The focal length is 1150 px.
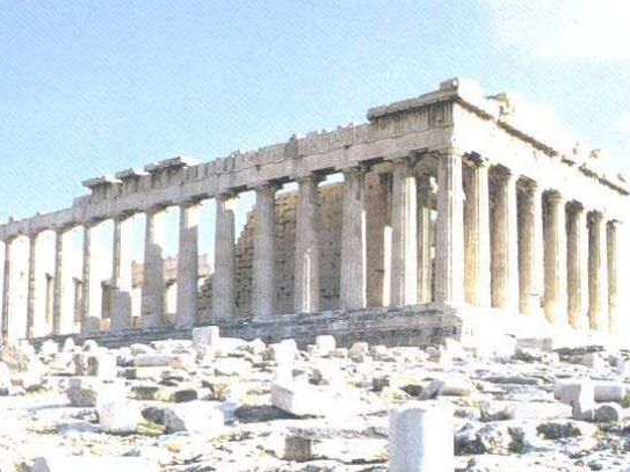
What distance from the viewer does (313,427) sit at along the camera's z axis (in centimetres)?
927

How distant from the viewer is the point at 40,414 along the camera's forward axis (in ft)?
37.0

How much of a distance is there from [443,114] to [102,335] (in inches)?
598

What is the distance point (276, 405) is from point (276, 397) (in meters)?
0.08

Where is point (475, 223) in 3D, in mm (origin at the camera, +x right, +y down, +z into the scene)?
(4397, -351, 31611)

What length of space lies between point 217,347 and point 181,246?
1820 cm

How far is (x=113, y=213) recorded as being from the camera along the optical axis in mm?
40820

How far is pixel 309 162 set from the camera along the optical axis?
33440mm

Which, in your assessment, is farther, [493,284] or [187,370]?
[493,284]

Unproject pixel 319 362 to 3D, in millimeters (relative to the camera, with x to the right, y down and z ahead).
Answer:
(74, 2021, 18348)

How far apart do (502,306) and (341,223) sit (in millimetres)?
7357

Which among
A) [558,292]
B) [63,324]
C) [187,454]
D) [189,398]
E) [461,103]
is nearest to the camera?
[187,454]

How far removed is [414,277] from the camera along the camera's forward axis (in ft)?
101

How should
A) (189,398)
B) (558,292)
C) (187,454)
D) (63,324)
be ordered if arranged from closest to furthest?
(187,454)
(189,398)
(558,292)
(63,324)

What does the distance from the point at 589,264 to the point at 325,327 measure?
44.3 feet

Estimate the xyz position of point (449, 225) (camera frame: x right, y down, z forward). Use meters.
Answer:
(3.51, -0.27, 30.02)

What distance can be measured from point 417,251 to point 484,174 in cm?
354

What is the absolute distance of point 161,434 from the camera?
32.0ft

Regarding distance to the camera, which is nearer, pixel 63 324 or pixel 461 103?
pixel 461 103

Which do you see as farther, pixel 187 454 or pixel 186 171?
pixel 186 171

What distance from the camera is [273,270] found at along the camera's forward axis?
3486 centimetres

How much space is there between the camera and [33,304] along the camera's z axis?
4432cm

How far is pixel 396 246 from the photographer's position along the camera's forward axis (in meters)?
30.8
